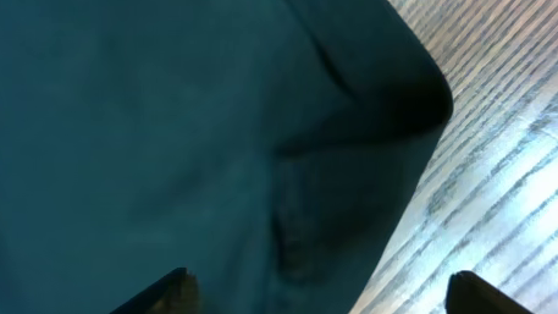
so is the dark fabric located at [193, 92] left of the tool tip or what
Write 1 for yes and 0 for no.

1

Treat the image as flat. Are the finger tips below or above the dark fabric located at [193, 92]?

below

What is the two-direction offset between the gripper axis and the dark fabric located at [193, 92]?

left: 4.9cm / up: 2.8cm

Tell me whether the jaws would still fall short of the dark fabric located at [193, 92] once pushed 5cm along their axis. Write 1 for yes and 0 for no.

1

